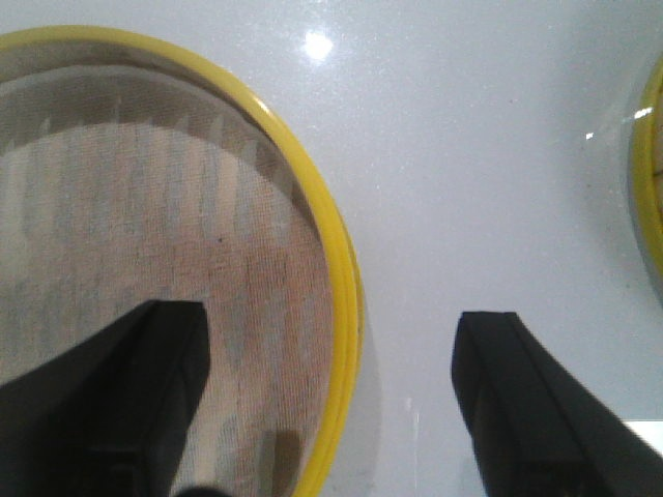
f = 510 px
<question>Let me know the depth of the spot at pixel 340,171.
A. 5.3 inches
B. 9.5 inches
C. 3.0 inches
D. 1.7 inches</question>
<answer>B. 9.5 inches</answer>
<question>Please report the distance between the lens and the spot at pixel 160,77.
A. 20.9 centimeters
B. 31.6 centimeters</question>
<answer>A. 20.9 centimeters</answer>
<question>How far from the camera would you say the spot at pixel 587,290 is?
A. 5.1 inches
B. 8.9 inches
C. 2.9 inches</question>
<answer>B. 8.9 inches</answer>
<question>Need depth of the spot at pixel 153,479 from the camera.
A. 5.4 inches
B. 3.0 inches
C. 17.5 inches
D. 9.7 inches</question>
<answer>B. 3.0 inches</answer>
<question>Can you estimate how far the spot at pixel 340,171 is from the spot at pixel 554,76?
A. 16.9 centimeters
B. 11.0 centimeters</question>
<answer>B. 11.0 centimeters</answer>
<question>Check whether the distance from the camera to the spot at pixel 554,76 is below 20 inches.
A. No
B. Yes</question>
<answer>B. Yes</answer>
